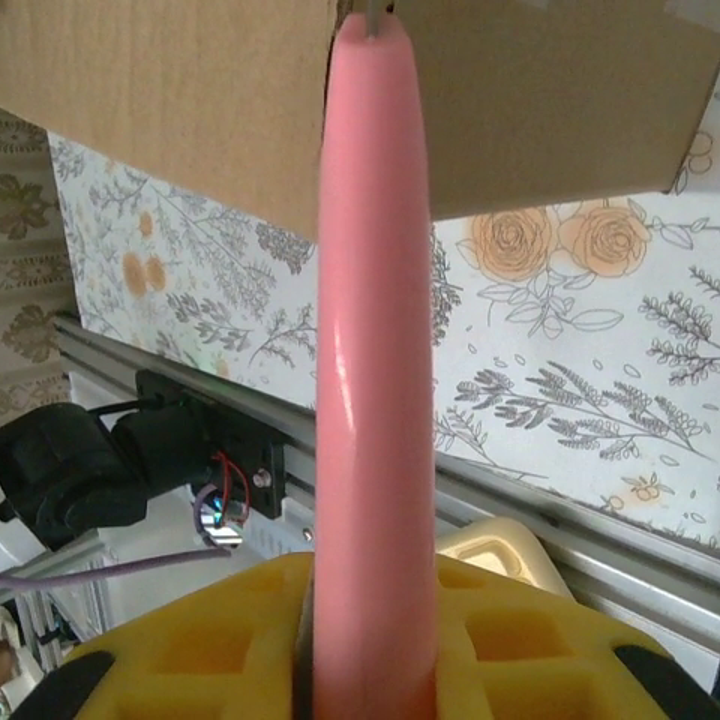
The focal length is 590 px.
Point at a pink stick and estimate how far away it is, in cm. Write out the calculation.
Position in the image: (375, 611)
Edge pixels: (318, 367), (431, 367)
Size in the image = 431 - 318 = 113 px
Physical size ≈ 1.2 cm
Distance from the camera = focal length × physical size / size in the image = 590 × 1.2 / 113 = 6.3 cm
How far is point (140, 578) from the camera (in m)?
0.680
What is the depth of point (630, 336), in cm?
22.2
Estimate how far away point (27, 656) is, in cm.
114.3
